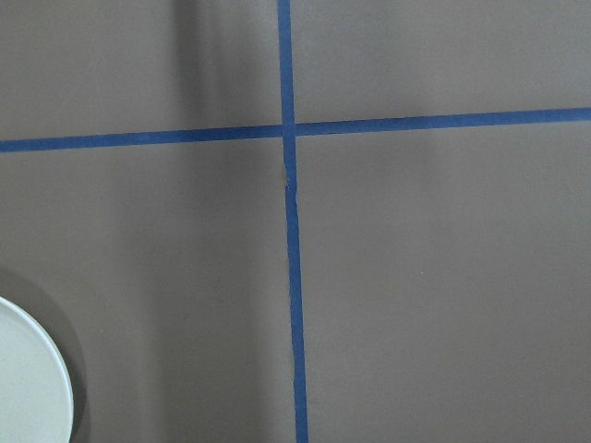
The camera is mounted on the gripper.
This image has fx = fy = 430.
- plate (x, y): <28, 389>
